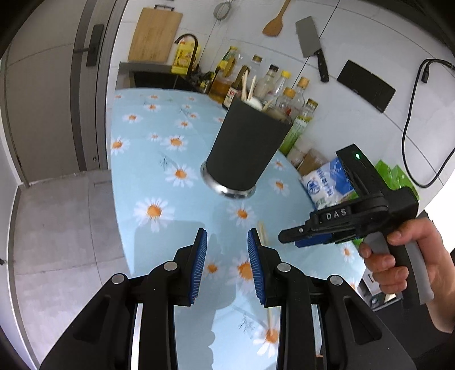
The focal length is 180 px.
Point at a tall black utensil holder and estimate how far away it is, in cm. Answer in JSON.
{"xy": [250, 136], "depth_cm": 24.9}
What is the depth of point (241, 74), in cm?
55.2
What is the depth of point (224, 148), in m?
0.281
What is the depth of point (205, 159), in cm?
37.5
